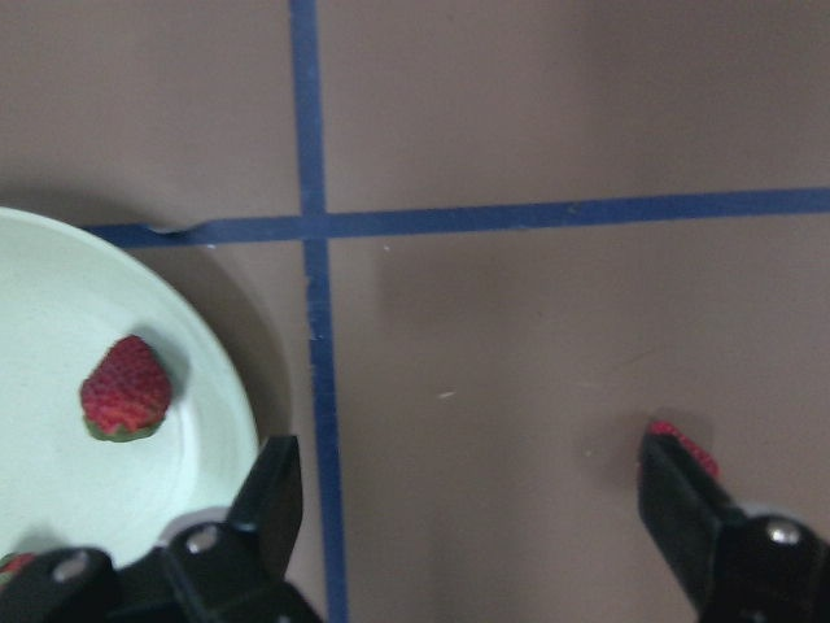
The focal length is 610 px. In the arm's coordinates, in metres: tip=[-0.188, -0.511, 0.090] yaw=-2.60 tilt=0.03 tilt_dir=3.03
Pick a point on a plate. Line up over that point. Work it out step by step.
Plate: at (75, 295)
Where the gripper would land: (452, 355)
Error right in the image ≈ -0.144 m
Error up in the image ≈ 0.030 m
Image right, in the arm's axes = (cos(yaw), sin(yaw)) = (cos(-2.60), sin(-2.60)) = (-0.857, -0.516)
Image up, in the arm's axes = (-sin(yaw), cos(yaw)) = (0.516, -0.857)
Move = error right × image right + error up × image up = -0.144 × (-0.857, -0.516) + 0.030 × (0.516, -0.857) = (0.139, 0.049) m
Target = tip + move = (-0.188, -0.511) + (0.139, 0.049) = (-0.049, -0.462) m
Length of the move = √(0.139² + 0.049²) = 0.147 m
Lined up to begin with (within 0.02 m)? 0.147 ≥ 0.02, so no
